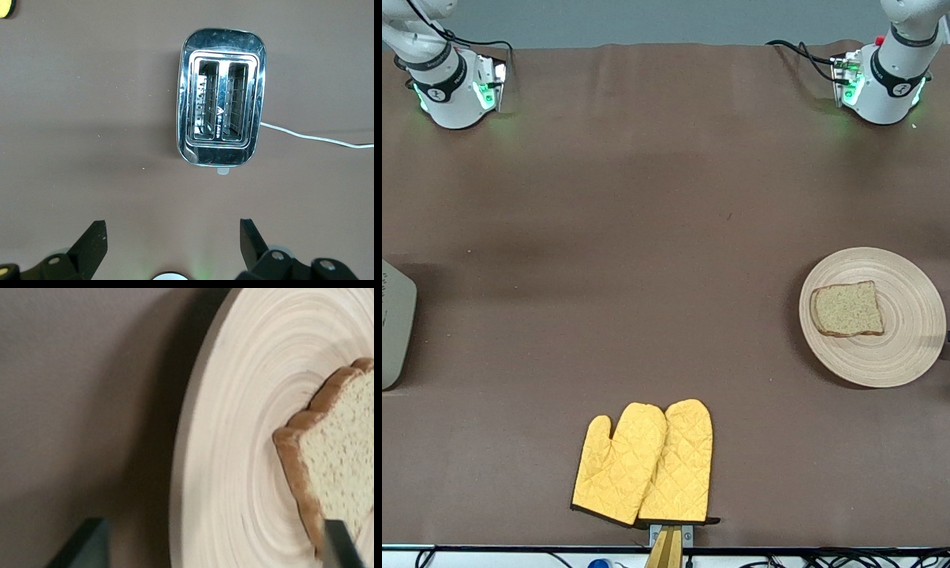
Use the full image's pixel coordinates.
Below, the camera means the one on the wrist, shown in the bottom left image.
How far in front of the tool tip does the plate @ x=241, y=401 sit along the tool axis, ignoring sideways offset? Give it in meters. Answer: About 0.10 m
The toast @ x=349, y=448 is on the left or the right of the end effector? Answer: Right
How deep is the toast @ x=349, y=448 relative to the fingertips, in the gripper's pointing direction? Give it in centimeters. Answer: About 17 cm
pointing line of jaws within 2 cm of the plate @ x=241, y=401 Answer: No
